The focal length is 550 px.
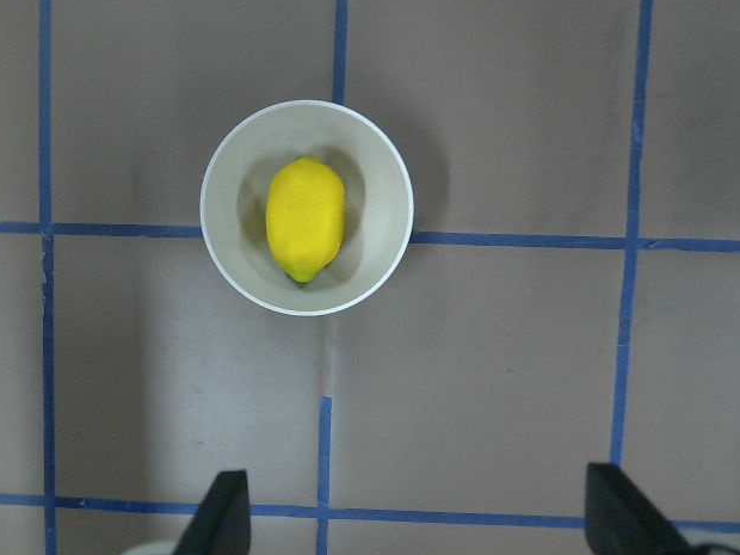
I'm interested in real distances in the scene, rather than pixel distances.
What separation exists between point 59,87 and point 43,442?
0.302m

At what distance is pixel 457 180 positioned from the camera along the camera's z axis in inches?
17.92

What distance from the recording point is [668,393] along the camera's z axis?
46.1 cm

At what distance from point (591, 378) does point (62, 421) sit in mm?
452

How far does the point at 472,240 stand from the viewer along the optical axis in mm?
458

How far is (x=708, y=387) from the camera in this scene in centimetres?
46.0

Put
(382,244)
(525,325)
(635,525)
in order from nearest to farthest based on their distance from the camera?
(635,525), (382,244), (525,325)

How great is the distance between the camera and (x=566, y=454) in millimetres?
467

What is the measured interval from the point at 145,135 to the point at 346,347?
24.4 cm

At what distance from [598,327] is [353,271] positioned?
208 mm

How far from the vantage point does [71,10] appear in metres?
0.455

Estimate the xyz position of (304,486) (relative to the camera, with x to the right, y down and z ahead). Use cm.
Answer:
(-5.6, 17.9, 47.4)

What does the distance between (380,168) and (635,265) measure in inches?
8.91

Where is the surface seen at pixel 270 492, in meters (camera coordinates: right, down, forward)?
(-0.086, 0.184, 0.474)

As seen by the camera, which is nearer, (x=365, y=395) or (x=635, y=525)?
(x=635, y=525)

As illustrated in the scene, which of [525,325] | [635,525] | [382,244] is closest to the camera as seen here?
[635,525]

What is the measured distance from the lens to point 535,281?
18.04 inches

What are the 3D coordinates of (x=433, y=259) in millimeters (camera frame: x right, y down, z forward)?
(53, -15, 461)

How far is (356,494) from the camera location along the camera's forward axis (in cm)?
47.3

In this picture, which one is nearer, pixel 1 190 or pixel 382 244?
pixel 382 244

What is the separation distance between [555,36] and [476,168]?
12.1 cm

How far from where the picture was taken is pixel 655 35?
0.441m

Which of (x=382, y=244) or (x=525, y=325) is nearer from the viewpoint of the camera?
(x=382, y=244)
